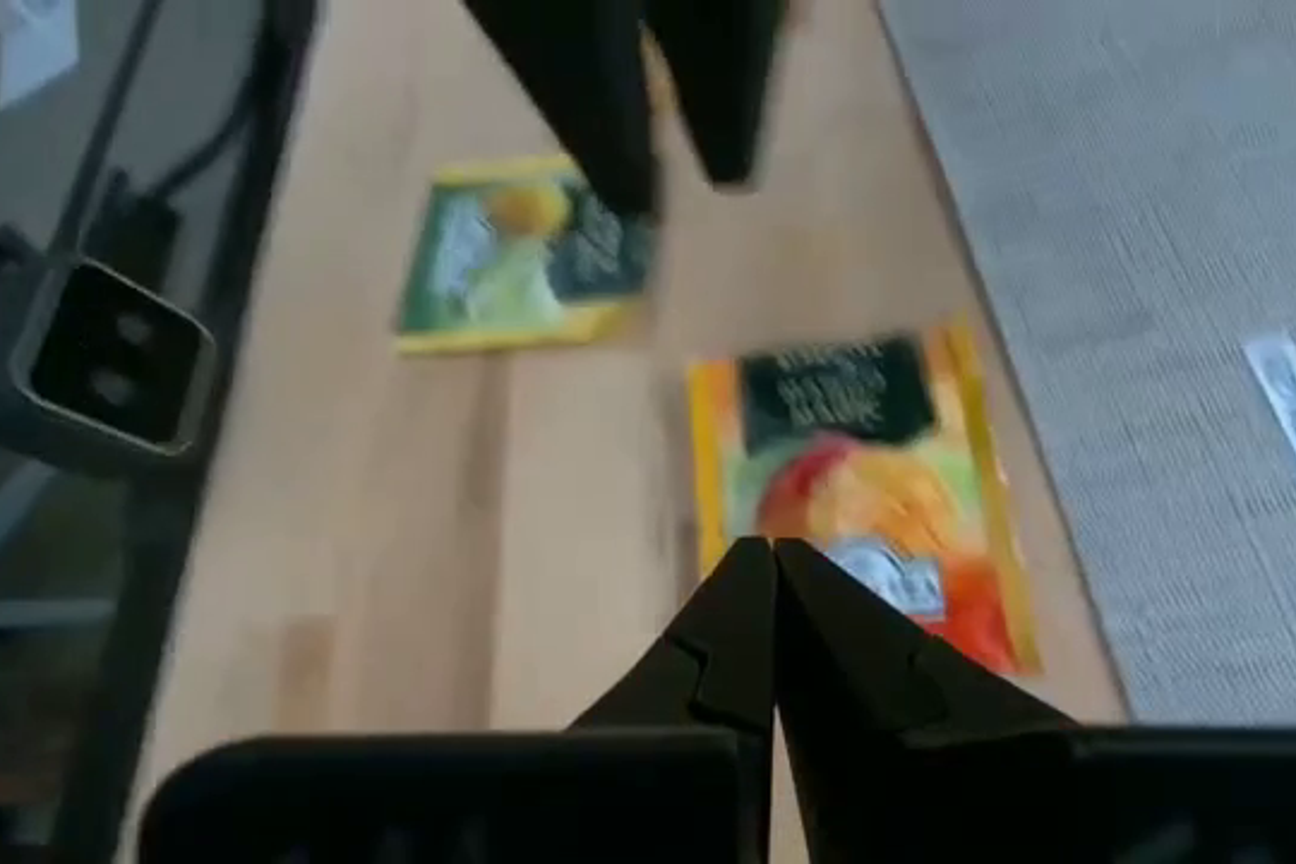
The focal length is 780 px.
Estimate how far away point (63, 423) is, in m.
0.187
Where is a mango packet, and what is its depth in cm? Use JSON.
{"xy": [846, 454], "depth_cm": 17.0}
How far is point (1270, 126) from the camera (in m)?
0.180
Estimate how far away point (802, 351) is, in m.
0.188
